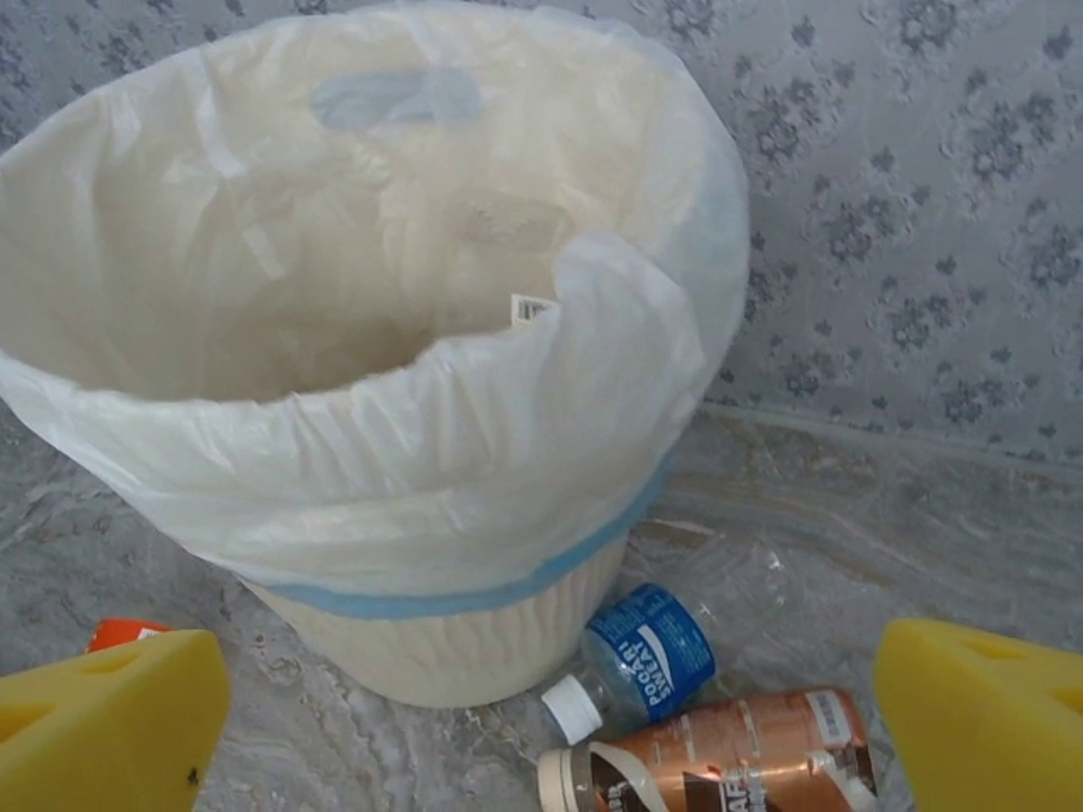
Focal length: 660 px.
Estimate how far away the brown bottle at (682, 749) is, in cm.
32.2
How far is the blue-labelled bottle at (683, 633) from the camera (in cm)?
38.6
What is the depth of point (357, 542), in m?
0.19
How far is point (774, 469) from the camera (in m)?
0.49
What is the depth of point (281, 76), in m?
0.33
